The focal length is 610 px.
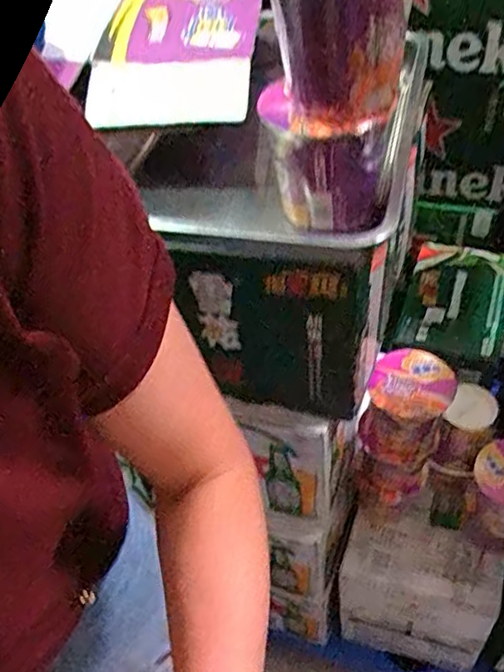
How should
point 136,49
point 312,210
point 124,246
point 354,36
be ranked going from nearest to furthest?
point 124,246, point 354,36, point 312,210, point 136,49

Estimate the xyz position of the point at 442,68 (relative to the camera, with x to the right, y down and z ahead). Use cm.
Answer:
(31.8, -43.3, 104.9)

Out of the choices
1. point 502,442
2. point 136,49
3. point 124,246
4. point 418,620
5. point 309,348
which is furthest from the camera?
point 418,620

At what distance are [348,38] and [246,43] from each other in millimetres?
243

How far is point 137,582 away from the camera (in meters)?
0.554

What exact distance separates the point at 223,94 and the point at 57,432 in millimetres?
430

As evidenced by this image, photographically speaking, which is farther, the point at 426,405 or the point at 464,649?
the point at 464,649

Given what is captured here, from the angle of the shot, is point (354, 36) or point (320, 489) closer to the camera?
point (354, 36)

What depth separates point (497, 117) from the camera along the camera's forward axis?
3.525 ft

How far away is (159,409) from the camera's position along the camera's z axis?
31.4 centimetres

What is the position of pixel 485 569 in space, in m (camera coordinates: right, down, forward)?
(0.352, 0.351, 0.857)

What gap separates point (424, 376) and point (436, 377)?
0.014 m

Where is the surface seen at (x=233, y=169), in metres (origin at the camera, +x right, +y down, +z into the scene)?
(-0.015, -0.154, 0.605)

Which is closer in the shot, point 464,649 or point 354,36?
point 354,36

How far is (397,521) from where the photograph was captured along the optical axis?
92.6 cm

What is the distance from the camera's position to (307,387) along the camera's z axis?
24.70 inches

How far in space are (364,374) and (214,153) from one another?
264mm

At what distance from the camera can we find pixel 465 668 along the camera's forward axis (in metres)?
0.975

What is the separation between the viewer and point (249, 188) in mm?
597

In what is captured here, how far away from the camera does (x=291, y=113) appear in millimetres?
494

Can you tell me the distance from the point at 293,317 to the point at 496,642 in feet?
2.451

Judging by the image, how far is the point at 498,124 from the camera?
1.084 metres

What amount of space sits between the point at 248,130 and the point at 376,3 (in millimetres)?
175
